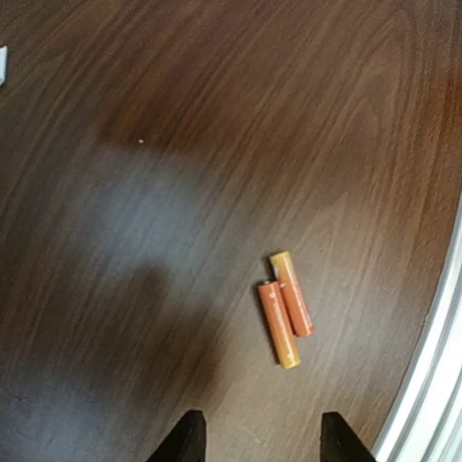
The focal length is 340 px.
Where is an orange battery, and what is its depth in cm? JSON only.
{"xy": [269, 291], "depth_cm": 16.2}
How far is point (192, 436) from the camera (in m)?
0.08
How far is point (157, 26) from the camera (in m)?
0.17
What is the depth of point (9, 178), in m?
0.14
